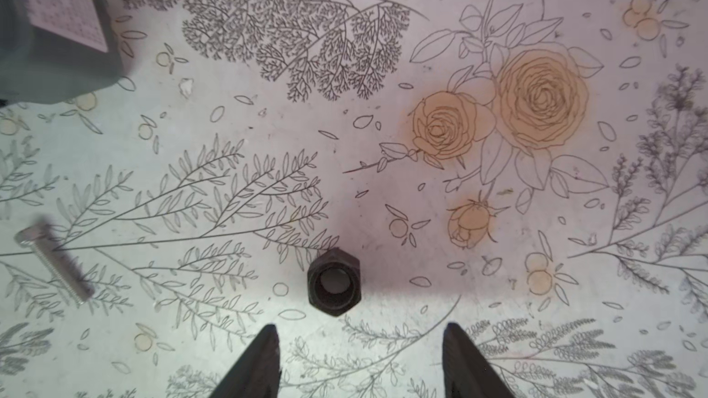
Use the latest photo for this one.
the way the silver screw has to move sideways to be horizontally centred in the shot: right.
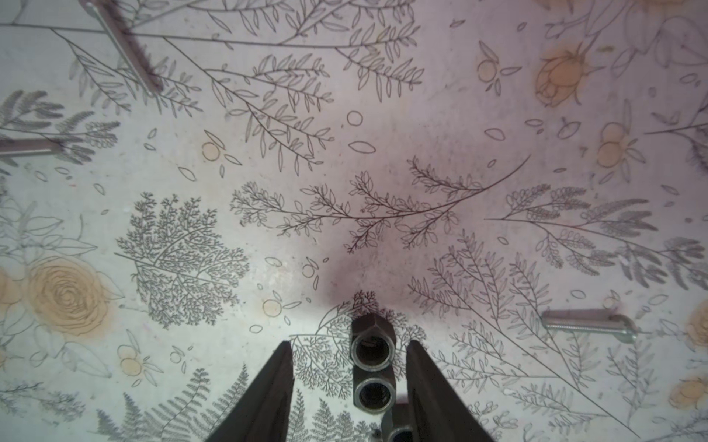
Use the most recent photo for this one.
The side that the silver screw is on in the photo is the right.
